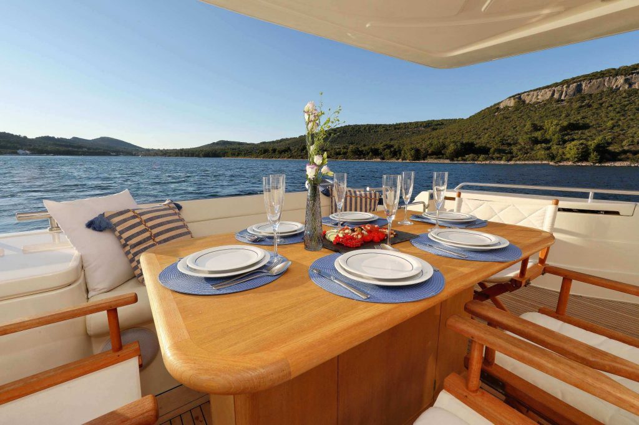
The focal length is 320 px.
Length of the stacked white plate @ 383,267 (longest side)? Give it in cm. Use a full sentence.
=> The span of the stacked white plate @ 383,267 along its longest direction is 27.5 centimetres.
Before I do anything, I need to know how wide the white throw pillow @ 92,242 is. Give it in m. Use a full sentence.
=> Width-wise, the white throw pillow @ 92,242 comes in at 0.459 metres.
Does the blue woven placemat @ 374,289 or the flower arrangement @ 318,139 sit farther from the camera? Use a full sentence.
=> Of the blue woven placemat @ 374,289 and the flower arrangement @ 318,139, the more distant from the viewpoint is the flower arrangement.
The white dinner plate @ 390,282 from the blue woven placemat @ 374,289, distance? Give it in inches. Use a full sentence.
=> Measured in 3D, the distance from the white dinner plate @ 390,282 to the blue woven placemat @ 374,289 is 1.8 inches.
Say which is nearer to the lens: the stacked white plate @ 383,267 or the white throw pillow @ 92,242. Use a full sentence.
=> Between the stacked white plate @ 383,267 and the white throw pillow @ 92,242, the one closer to the camera is the stacked white plate.
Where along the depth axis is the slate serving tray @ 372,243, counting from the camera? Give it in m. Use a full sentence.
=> The z-distance from the camera to the slate serving tray @ 372,243 is 1.277 metres.
